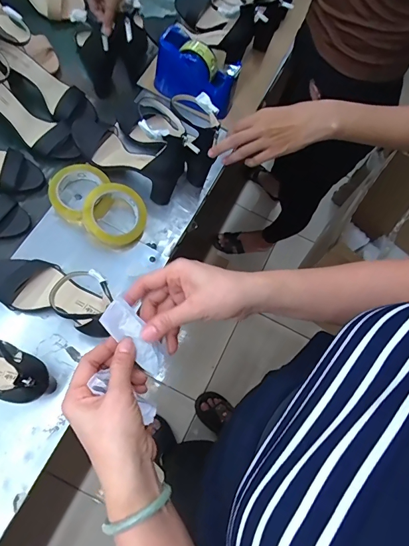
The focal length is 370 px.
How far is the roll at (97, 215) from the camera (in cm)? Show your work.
Edges: (81, 215), (147, 215)
Physical size: about 11.4 cm
Size in pixels = 147 - 81 = 66 px
Depth = focal length * physical size / size in pixels = 370 * 11.4 / 66 = 63.9 cm
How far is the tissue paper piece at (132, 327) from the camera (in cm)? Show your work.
Edges: (106, 308), (165, 372)
Physical size: about 8.5 cm
Size in pixels = sqrt((165 - 106)^2 + (372 - 308)^2) = 87 px
Depth = focal length * physical size / size in pixels = 370 * 8.5 / 87 = 36.1 cm
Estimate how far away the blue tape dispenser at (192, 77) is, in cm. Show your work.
Edges: (157, 53), (235, 86)
Physical size: about 16.8 cm
Size in pixels = sqrt((235 - 157)^2 + (86 - 53)^2) = 85 px
Depth = focal length * physical size / size in pixels = 370 * 16.8 / 85 = 73.1 cm
